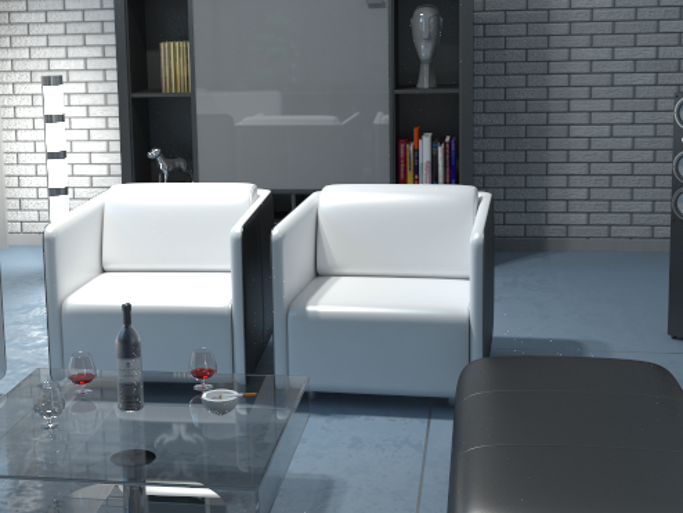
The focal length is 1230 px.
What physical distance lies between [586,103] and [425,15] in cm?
113

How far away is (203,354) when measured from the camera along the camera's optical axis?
3.71 meters

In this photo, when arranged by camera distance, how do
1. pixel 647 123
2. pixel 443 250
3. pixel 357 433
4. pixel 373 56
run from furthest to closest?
pixel 647 123 → pixel 373 56 → pixel 443 250 → pixel 357 433

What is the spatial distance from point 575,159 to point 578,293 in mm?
1171

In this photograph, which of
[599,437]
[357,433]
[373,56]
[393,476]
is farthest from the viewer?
[373,56]

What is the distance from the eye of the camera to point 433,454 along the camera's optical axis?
4.04 metres

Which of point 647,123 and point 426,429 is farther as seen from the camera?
point 647,123

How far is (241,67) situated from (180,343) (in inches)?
96.6

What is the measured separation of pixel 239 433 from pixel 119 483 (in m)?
0.43

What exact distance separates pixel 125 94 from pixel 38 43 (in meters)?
0.97

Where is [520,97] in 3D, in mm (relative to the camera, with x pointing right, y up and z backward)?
(1011, 904, -7022)

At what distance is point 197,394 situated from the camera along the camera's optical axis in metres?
3.69

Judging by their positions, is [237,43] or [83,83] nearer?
[237,43]

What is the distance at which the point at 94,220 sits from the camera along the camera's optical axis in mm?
4997

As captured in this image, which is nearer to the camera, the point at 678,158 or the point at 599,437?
the point at 599,437

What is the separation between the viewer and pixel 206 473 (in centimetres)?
308

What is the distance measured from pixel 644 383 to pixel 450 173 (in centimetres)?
310

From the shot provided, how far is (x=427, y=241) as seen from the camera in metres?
4.89

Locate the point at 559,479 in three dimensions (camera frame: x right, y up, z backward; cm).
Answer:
(50, -52, -293)

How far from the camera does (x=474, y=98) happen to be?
7.05 metres

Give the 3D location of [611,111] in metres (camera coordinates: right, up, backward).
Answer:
(1.51, 0.82, -6.98)

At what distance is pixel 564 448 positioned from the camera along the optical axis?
312 cm

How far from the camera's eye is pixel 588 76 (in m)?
6.96
